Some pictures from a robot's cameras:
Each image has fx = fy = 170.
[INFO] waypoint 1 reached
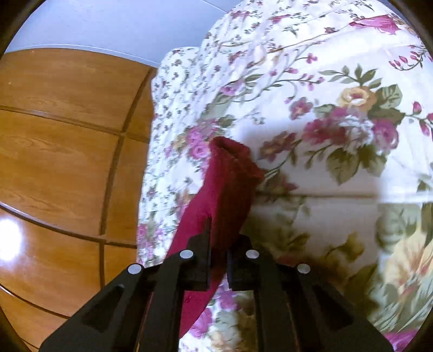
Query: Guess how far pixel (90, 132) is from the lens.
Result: 18 inches
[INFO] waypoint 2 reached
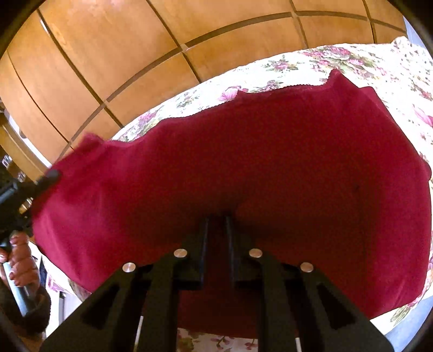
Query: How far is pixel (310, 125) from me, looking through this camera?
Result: 5 inches
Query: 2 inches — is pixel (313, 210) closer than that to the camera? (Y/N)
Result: N
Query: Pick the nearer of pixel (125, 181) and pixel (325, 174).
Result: pixel (325, 174)
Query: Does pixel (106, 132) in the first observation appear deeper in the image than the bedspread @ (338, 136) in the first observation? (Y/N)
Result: Y
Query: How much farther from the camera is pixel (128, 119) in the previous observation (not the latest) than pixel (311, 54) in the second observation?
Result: 10 inches
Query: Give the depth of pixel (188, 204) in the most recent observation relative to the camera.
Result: 5 inches
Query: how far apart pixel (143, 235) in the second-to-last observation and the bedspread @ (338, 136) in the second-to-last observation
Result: 19 inches
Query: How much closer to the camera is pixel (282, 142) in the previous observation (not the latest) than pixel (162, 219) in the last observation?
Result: 1 inch
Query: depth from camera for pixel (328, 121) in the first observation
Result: 3 inches
